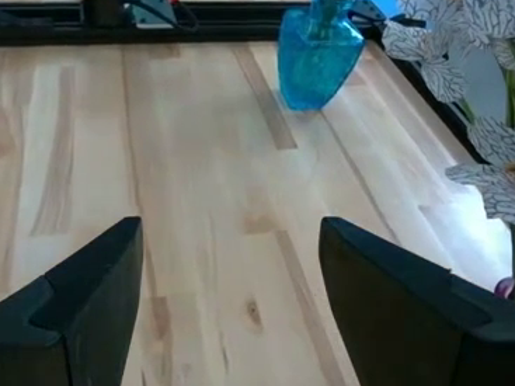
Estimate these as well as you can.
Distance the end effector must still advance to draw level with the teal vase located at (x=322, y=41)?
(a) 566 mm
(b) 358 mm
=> (b)
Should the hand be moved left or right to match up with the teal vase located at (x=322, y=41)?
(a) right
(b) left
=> (a)
